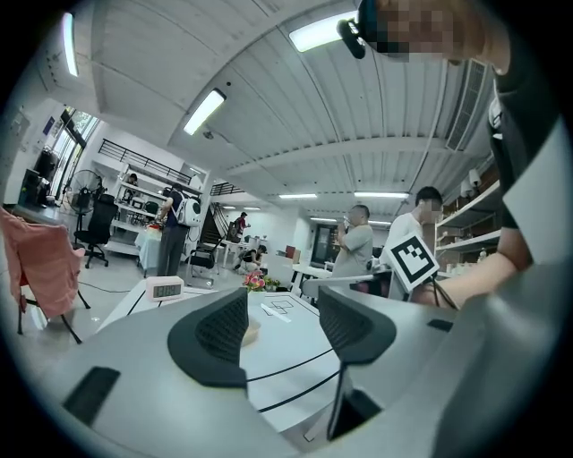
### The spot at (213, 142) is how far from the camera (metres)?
2.526 metres

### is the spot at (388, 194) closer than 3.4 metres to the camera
yes

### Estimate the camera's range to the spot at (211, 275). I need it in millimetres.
2554 millimetres

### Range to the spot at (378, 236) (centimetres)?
468.5 centimetres

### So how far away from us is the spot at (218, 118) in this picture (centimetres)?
183.8 centimetres

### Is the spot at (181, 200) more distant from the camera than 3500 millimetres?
no

